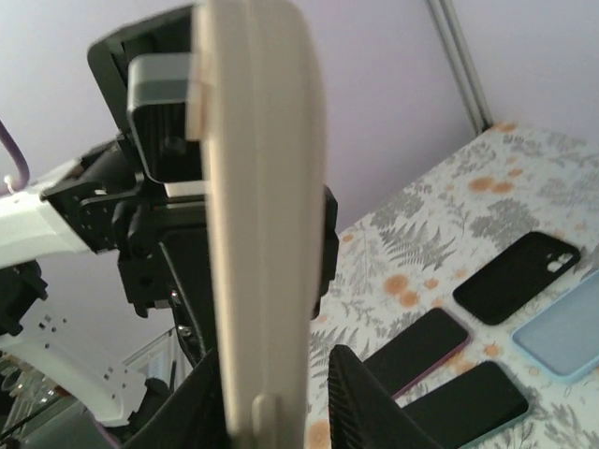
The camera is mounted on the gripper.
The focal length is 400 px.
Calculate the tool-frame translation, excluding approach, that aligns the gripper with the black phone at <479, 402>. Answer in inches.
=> The alignment correction needed for the black phone at <479, 402> in gripper coordinates is 8.3 inches to the right and 11.2 inches down.
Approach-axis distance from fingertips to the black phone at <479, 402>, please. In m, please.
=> Along the gripper's pointing direction, the black phone at <479, 402> lies ahead of the fingertips by 0.243 metres.
